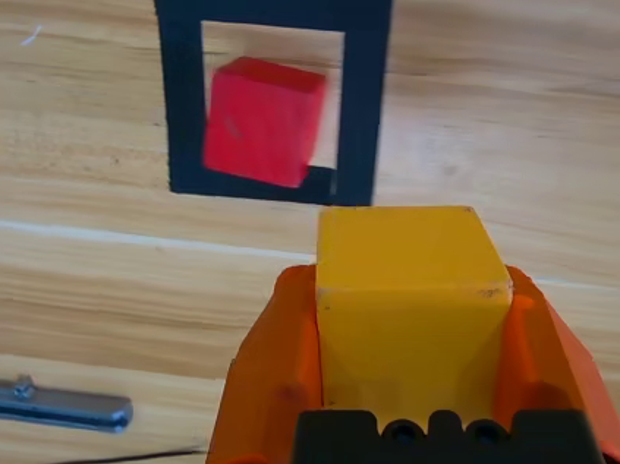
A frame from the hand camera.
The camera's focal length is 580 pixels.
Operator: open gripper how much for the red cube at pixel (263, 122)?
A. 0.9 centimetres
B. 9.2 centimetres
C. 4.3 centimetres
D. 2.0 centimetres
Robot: C. 4.3 centimetres
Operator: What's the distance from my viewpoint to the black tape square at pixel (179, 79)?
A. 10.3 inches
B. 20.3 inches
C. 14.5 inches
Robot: A. 10.3 inches
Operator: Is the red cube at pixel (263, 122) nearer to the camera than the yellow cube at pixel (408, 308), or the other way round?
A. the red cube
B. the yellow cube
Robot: B. the yellow cube
